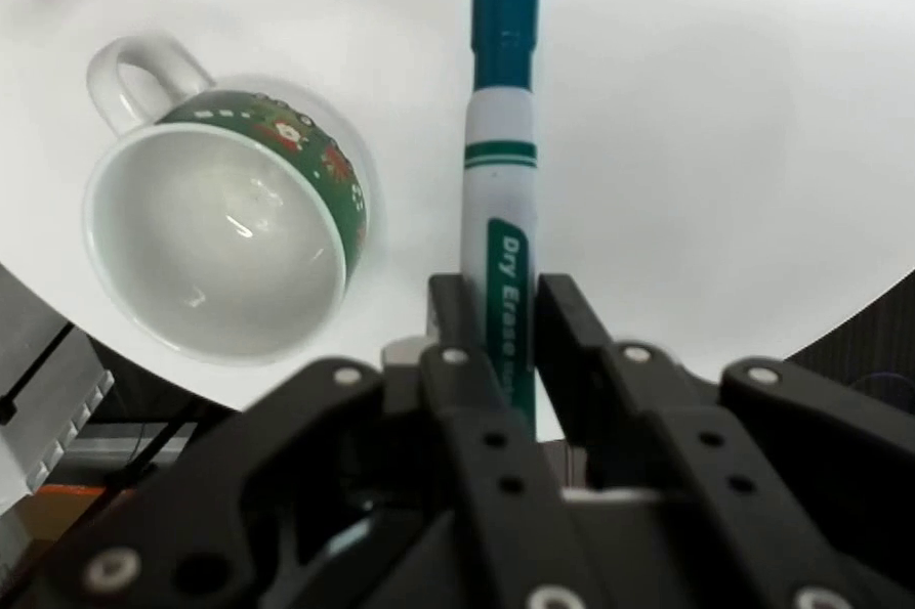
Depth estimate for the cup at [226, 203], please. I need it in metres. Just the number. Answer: 0.408
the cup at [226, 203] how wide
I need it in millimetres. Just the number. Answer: 117
